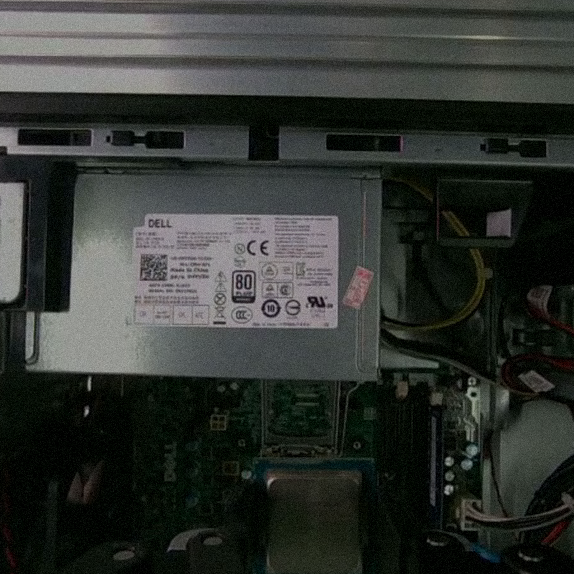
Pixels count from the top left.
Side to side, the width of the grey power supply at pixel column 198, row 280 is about 3.1in.
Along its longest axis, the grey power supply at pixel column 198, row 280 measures 4.6in.
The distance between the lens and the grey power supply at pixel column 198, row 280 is 7.4in.
